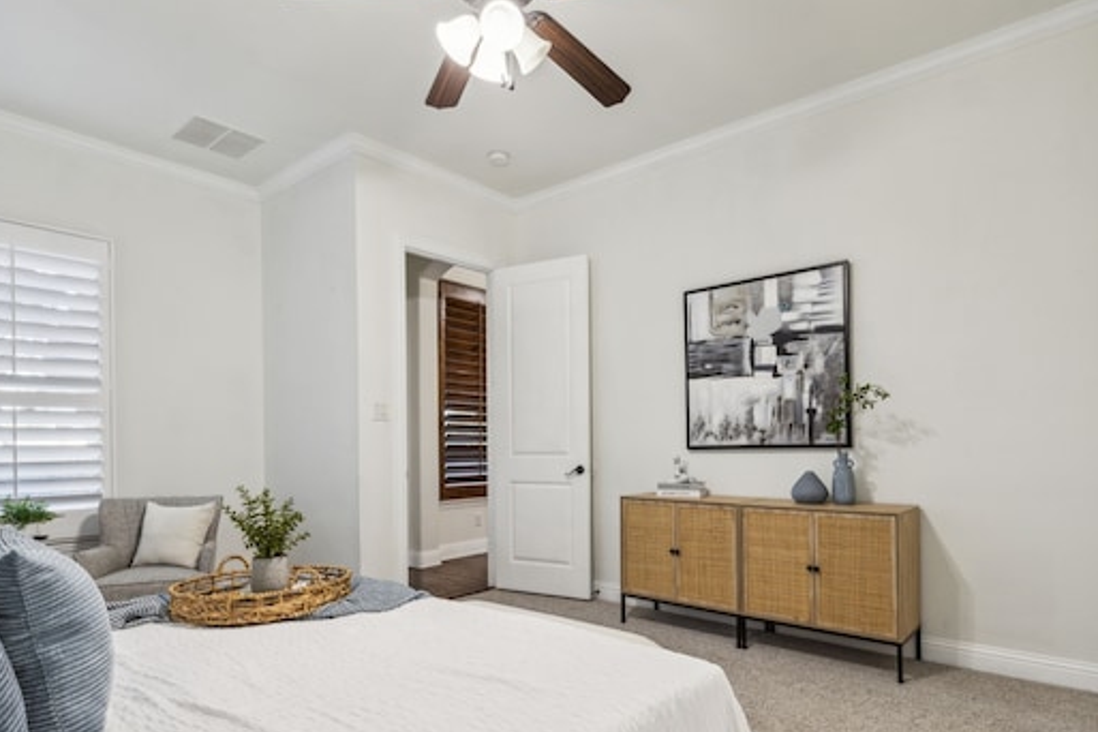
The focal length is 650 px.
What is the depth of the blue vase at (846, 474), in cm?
315.8
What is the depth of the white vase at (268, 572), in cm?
191.2
